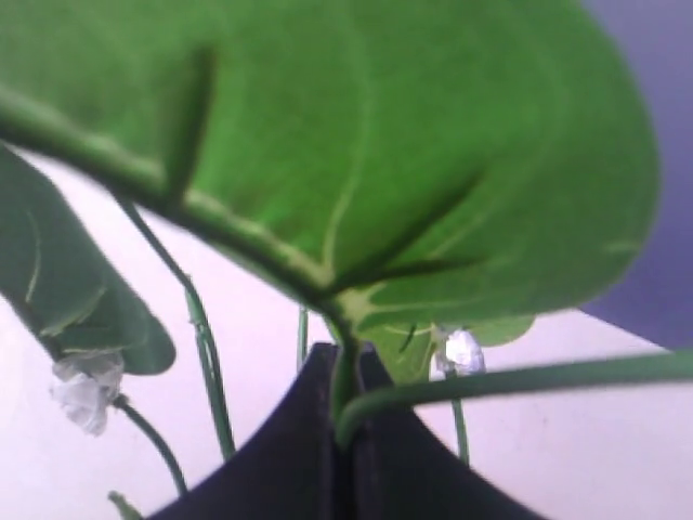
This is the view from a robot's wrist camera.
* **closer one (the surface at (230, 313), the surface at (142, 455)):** the surface at (142, 455)
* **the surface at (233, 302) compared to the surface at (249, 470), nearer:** the surface at (249, 470)
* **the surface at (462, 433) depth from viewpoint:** 344 mm
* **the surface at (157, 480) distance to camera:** 296 mm
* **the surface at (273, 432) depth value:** 79 mm
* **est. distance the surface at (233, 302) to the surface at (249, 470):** 292 mm
